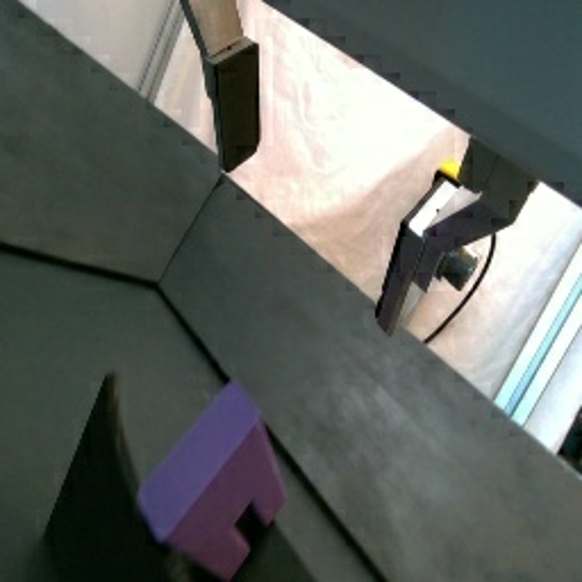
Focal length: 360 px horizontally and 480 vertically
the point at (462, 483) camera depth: 34.8 centimeters.
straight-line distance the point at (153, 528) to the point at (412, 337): 37.3 centimeters.
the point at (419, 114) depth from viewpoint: 56.0 centimeters.
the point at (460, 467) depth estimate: 35.7 centimeters.
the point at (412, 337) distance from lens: 44.4 centimeters.
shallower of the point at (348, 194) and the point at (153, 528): The point at (153, 528).
